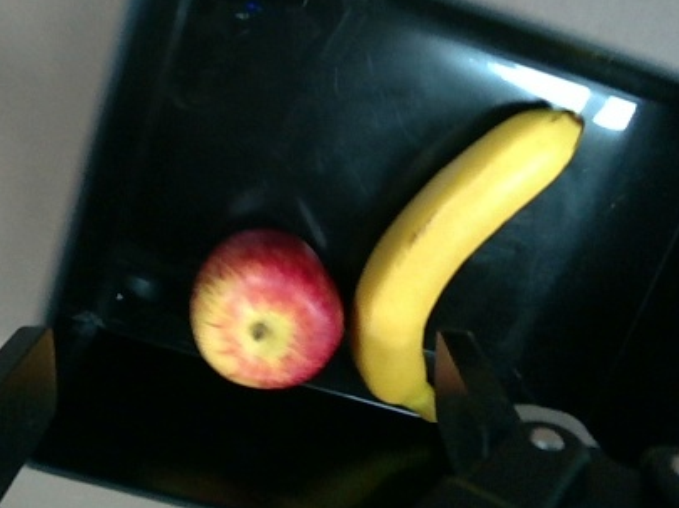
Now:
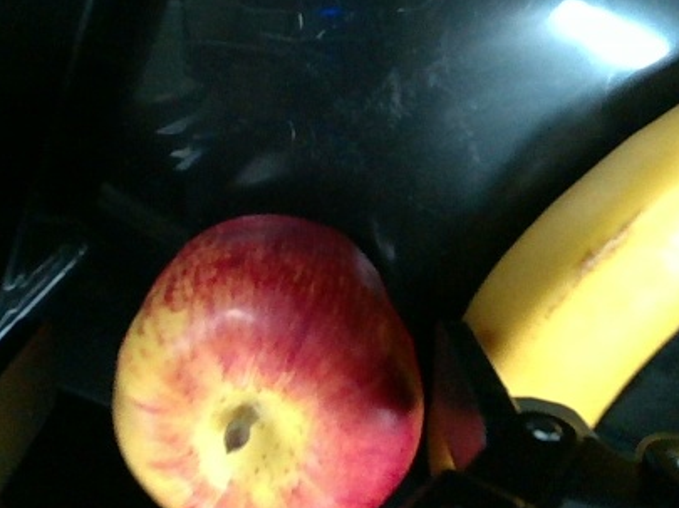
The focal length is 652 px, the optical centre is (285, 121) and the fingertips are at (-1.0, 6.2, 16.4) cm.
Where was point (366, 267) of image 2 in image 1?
[310, 251]
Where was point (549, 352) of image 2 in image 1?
[399, 284]
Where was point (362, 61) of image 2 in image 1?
[300, 144]
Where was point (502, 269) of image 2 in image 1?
[378, 247]
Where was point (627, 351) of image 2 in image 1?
[435, 279]
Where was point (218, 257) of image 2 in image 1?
[240, 252]
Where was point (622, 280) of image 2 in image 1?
[430, 246]
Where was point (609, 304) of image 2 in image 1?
[424, 258]
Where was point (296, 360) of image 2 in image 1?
[284, 296]
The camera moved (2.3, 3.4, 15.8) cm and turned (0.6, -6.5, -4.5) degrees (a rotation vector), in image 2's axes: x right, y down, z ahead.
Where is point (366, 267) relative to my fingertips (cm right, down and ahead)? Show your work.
Same point in image 1: (310, 251)
Lens distortion: small
Corrected for the turn = (310, 251) rotated by (-0.6, 6.5, 4.5) degrees = (374, 264)
Parallax in x = 374 - 366 = 8 px, too small to triangulate
Depth by eye ≈ 16.0 cm
Right of the camera = (x - centre x) × depth / focal length = (366 - 285) × 16.0 / 652 = 2.0 cm
Down from the camera = (y - centre y) × depth / focal length = (267 - 121) × 16.0 / 652 = 3.6 cm
From the fingertips = (right, down, depth) - fingertips = (2.0, 3.6, 16.0) - (-1.0, 6.2, 16.4) = (3.0, -2.6, -0.4) cm
Between the fingers? no
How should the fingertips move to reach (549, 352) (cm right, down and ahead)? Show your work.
Same point in image 1: (399, 284)
Lens distortion: small
Corrected for the turn = (399, 284) rotated by (-0.6, 6.5, 4.5) degrees = (463, 307)
Parallax in x = 463 - 549 = -86 px
Pixels from centre = 463 - 285 = 178 px
Depth = (focal length × move right - pixels from centre × move ahead) / parallax = (652 × 2.3 - 178 × 15.8) / (-86) = (1499.6 - 2812.4) / (-86) = -1312.8 / (-86) = 15.3 cm
Right of the camera = (x - centre x) × depth / focal length = (549 - 285) × 15.3 / 652 = 6.2 cm
Down from the camera = (y - centre y) × depth / focal length = (352 - 121) × 15.3 / 652 = 5.4 cm
From the fingertips = (right, down, depth) - fingertips = (6.2, 5.4, 15.3) - (-1.0, 6.2, 16.4) = (7.2, -0.8, -1.1) cm
Between the fingers? no
